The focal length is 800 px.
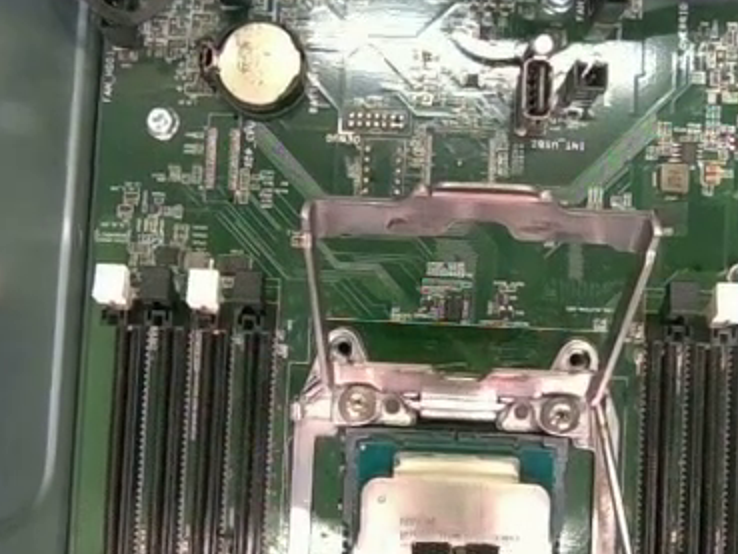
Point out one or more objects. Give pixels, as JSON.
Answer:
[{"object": "cpu cover", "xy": [477, 207]}]

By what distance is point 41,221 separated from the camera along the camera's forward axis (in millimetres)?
178

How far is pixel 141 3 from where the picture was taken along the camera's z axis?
0.197 meters

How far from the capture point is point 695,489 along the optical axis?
0.180 meters

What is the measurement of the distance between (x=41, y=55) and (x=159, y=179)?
38 millimetres

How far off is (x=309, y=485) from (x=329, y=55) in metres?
0.103

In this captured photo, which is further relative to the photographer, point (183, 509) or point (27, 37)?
point (183, 509)

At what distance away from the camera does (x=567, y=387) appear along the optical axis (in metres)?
0.183

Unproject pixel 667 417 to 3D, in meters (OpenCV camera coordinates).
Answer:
(0.069, 0.033, 0.181)

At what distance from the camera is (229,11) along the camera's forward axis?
0.195 meters

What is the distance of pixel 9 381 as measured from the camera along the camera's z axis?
168mm

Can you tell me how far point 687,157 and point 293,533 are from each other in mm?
128

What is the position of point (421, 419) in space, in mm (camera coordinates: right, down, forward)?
(12, 33, 183)

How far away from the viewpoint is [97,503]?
0.189 m

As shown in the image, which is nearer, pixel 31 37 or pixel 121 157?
pixel 31 37

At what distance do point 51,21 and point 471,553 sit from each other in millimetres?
144

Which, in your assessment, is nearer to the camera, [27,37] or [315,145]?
[27,37]

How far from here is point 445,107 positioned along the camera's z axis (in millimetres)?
190
